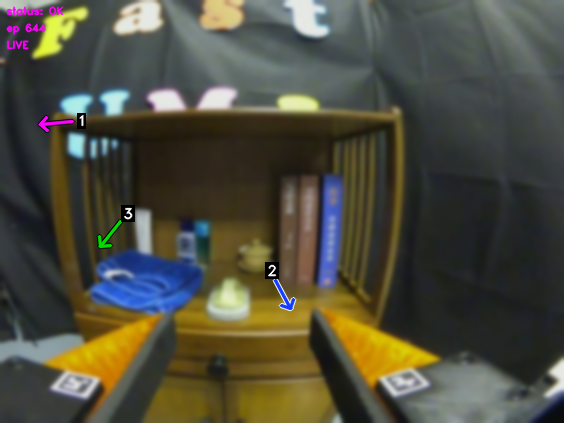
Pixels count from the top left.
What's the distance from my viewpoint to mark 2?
About 50.7 cm.
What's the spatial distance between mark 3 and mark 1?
About 89.1 cm.
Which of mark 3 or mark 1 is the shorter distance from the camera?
Mark 3.
